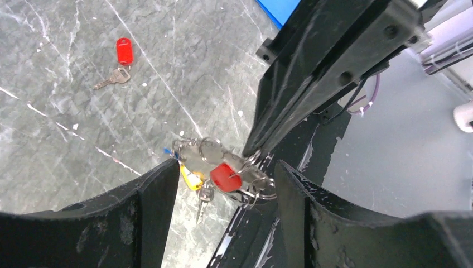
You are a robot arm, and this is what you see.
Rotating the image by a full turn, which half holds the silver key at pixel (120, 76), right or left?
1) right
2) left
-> 2
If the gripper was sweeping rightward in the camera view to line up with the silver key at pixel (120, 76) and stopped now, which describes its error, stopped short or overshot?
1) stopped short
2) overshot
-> 2
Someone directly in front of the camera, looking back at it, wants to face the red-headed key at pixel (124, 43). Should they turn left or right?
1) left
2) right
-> 2
